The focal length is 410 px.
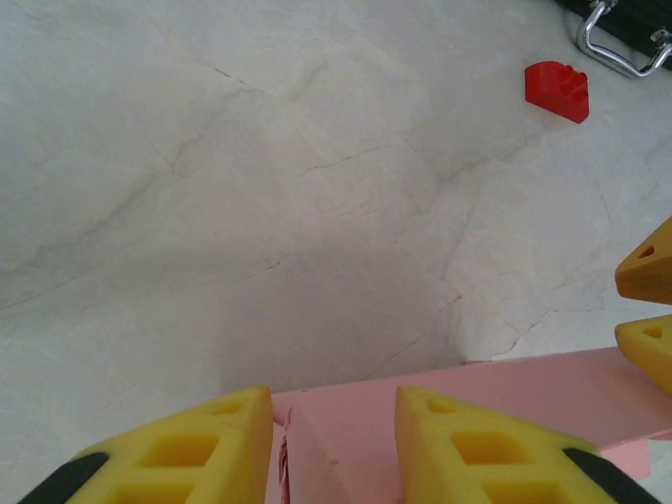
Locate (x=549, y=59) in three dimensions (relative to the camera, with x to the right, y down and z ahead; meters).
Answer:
(0.196, -0.173, 0.364)

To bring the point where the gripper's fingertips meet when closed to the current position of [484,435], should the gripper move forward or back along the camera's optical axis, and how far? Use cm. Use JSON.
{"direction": "back", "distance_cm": 2.3}

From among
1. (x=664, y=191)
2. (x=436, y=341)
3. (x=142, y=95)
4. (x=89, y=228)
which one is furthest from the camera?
(x=664, y=191)

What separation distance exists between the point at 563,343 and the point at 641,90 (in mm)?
295

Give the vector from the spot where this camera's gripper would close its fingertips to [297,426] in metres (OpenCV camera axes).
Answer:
(-0.010, 0.015, 0.026)

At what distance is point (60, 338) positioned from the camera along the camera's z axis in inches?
7.09

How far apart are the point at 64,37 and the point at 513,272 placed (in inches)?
12.06

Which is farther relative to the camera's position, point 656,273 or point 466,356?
point 466,356

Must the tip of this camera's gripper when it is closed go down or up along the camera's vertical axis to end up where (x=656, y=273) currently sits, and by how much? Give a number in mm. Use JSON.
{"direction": "up", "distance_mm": 28}

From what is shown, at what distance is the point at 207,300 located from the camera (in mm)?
208

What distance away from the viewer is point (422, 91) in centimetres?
29.5

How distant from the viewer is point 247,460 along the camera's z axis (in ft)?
0.224

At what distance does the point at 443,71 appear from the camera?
307mm

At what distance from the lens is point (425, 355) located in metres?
0.252

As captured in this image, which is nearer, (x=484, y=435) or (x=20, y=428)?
(x=484, y=435)

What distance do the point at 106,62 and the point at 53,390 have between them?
16.2 cm

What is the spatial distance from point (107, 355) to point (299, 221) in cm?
11.8

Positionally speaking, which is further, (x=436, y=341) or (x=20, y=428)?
(x=436, y=341)

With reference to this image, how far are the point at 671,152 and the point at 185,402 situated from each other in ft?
1.638

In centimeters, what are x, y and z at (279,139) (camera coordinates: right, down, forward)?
(-2.9, -6.7, 24.2)

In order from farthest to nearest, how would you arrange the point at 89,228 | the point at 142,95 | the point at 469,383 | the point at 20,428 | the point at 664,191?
the point at 664,191 > the point at 142,95 > the point at 89,228 > the point at 20,428 > the point at 469,383

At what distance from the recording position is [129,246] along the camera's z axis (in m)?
0.199

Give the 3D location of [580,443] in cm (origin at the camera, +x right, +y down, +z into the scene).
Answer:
(4.0, 3.0, 6.5)

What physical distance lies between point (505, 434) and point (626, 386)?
0.111 metres

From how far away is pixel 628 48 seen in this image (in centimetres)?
41.7

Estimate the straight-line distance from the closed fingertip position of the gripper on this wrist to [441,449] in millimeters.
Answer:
34

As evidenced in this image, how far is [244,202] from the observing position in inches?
8.90
